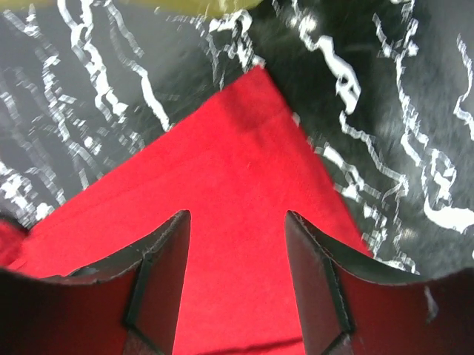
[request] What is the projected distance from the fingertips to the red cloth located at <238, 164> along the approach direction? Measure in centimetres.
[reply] 8.5 centimetres
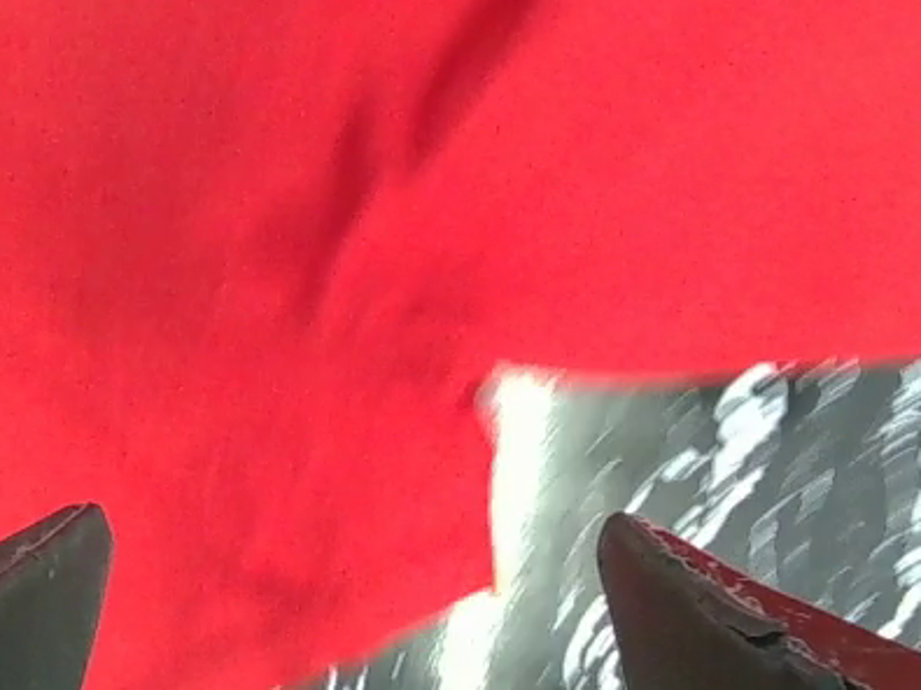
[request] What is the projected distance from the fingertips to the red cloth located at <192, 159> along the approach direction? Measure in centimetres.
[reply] 15.0 centimetres
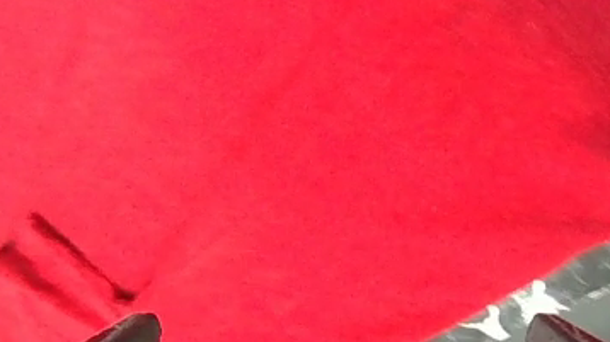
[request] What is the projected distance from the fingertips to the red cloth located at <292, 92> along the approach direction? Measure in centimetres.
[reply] 15.6 centimetres
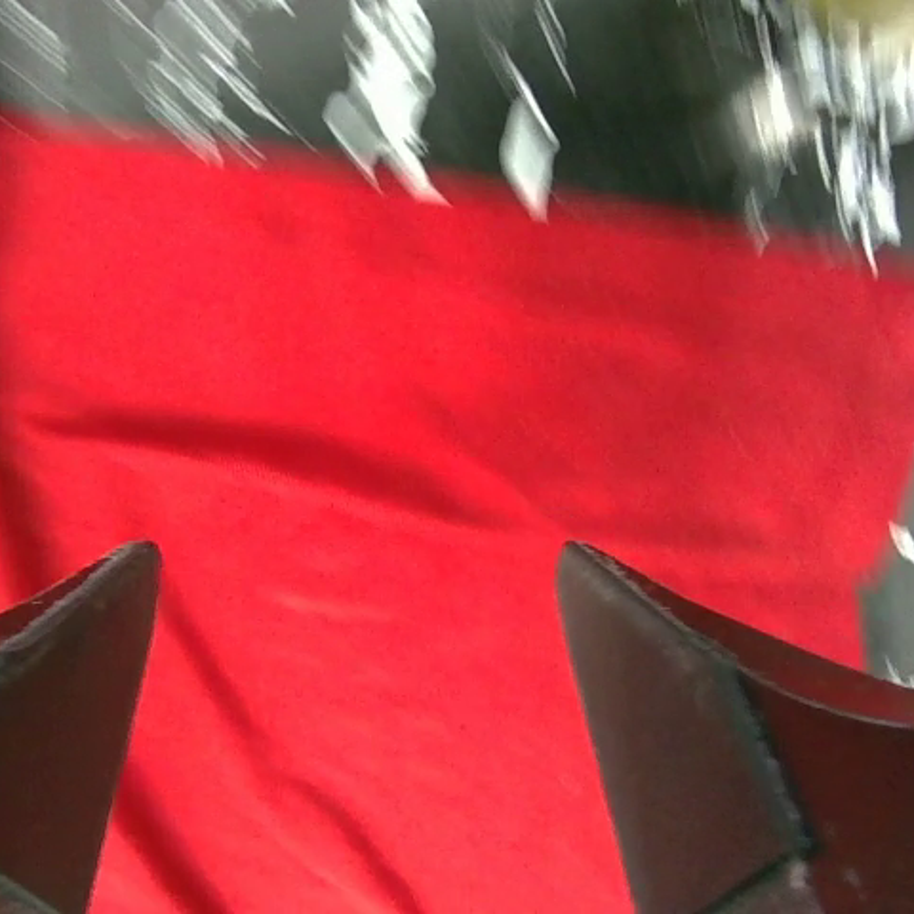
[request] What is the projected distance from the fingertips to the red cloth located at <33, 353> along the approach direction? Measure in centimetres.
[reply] 14.6 centimetres
